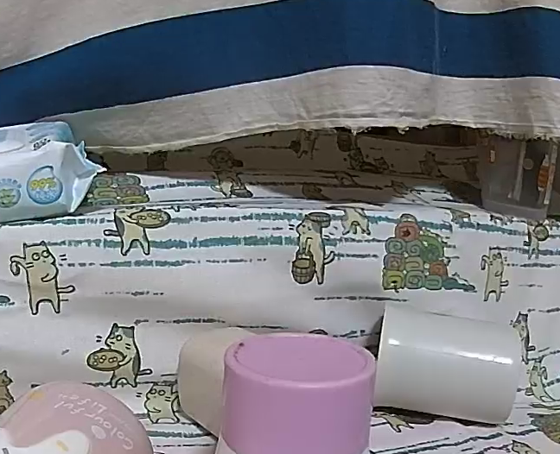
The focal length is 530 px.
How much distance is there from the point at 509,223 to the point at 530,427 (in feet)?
0.63

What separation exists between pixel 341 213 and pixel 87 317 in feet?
0.68

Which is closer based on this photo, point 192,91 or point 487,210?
point 192,91

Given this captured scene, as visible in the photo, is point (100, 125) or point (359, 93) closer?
point (359, 93)

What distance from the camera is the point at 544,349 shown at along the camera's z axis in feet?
1.70

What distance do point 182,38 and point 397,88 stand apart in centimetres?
16.6

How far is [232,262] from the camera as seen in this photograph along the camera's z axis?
37.9cm

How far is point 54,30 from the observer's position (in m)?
0.38

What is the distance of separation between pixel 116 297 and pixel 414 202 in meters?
0.30

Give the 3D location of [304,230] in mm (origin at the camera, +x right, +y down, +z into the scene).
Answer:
(18, 2, 398)

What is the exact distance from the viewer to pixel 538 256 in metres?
0.51

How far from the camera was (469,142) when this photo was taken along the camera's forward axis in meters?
0.65

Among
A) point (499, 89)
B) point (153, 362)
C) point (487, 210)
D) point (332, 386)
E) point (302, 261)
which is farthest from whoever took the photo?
point (487, 210)

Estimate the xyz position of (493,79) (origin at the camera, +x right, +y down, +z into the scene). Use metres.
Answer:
(0.207, -0.148, 0.469)

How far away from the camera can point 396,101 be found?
1.288ft

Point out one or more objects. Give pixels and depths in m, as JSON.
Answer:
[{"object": "beige cup", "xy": [208, 366], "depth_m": 0.334}, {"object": "white cup", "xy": [450, 366], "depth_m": 0.366}]

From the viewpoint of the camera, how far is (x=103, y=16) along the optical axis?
1.255 feet

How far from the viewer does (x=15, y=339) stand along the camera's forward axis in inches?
12.59
